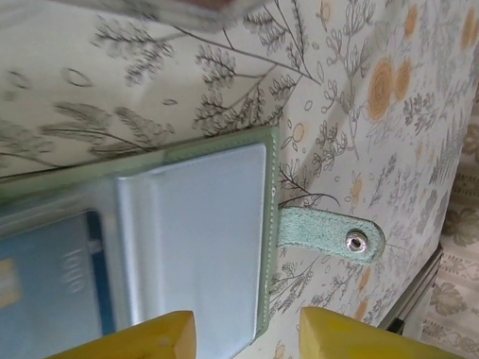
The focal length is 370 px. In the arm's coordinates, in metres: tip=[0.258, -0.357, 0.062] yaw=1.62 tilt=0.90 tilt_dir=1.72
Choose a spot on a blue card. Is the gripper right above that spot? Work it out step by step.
Blue card: at (21, 282)
Where the gripper would land: (157, 277)
Gap right in the image ≈ -0.037 m
Gap up in the image ≈ 0.020 m
Image right, in the arm's axes = (cos(yaw), sin(yaw)) = (cos(1.62), sin(1.62)) = (-0.049, 0.999)
Image up, in the arm's axes = (-sin(yaw), cos(yaw)) = (-0.999, -0.049)
Move = gap right × image right + gap up × image up = -0.037 × (-0.049, 0.999) + 0.020 × (-0.999, -0.049) = (-0.018, -0.038) m
New position = tip + move = (0.258, -0.357) + (-0.018, -0.038) = (0.240, -0.395) m
Distance to move = √((-0.018)² + (-0.038)²) = 0.042 m
Lined up (within 0.02 m)? 0.042 ≥ 0.02, so no
